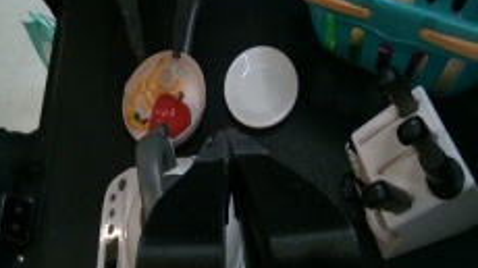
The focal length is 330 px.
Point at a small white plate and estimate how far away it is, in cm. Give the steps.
Position in the image: (260, 84)
Edge pixels: (225, 87), (298, 87)
Apparent size = 298 - 225 = 73 px
Physical size ≈ 10.0 cm
Distance from the camera = focal length * physical size / apparent size = 330 * 10.0 / 73 = 45.2 cm
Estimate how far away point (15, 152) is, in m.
0.66
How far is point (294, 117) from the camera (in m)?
0.43
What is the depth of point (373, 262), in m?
0.34
